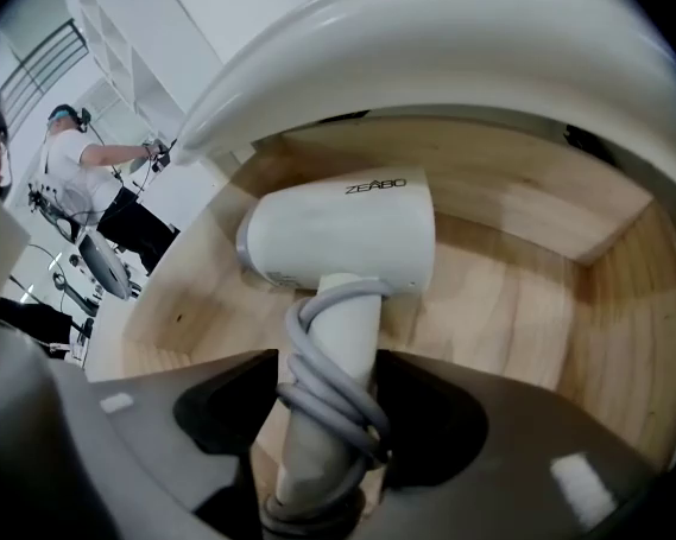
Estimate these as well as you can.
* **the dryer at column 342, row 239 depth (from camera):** 0.094 m
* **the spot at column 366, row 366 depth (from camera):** 0.080 m
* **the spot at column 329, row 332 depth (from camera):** 0.082 m
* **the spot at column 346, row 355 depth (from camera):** 0.078 m
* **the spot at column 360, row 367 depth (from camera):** 0.078 m
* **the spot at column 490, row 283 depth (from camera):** 0.094 m
